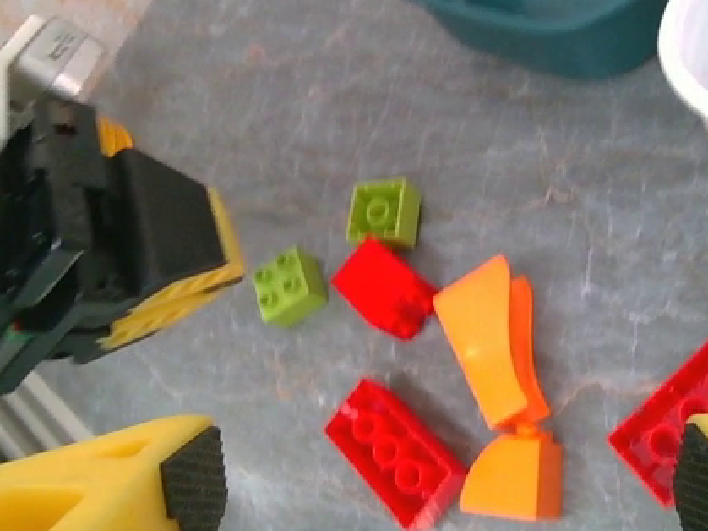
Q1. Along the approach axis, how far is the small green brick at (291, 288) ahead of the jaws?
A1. 22.6 cm

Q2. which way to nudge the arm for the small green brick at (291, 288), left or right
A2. Left

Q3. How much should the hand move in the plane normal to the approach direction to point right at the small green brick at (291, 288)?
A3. Left 8.3 cm and down 12.5 cm

